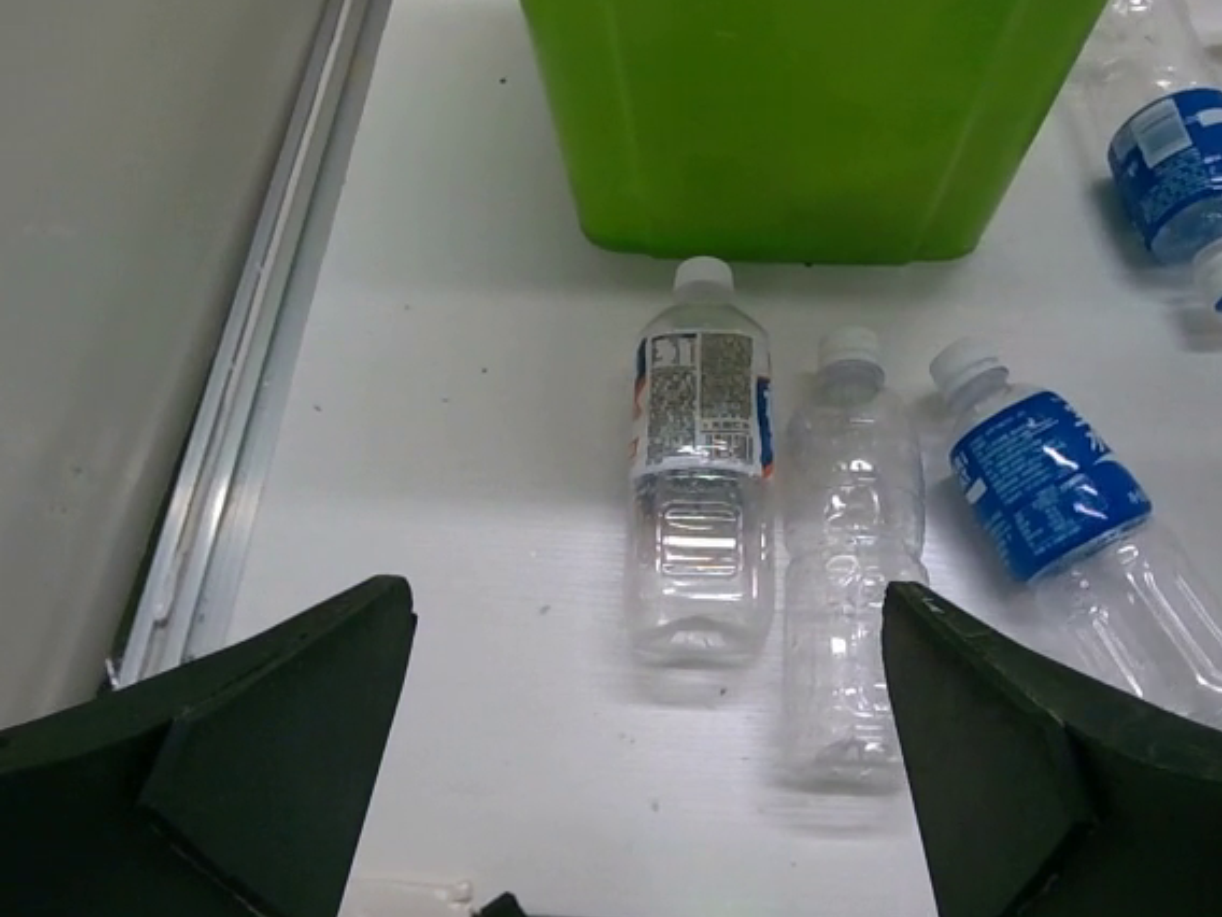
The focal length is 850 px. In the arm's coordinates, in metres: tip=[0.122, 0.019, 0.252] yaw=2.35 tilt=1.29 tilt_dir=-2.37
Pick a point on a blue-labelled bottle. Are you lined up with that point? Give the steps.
Blue-labelled bottle: pixel (1063, 511)
Spot straight below the gripper: (664, 759)
Error right in the image ≈ 0.170 m
Error up in the image ≈ 0.094 m
Image right, in the arm's axes = (cos(yaw), sin(yaw)) = (cos(2.35), sin(2.35)) = (-0.703, 0.711)
Image up, in the arm's axes = (-sin(yaw), cos(yaw)) = (-0.711, -0.703)
Move = error right * image right + error up * image up = 0.170 * (-0.703, 0.711) + 0.094 * (-0.711, -0.703) = (-0.186, 0.055) m
Goal = tip + move = (0.122, 0.019) + (-0.186, 0.055) = (-0.064, 0.074) m
Length of the move = sqrt((-0.186)^2 + 0.055^2) = 0.194 m
Lined up (within 0.02 m)? 0.194 >= 0.02, so no
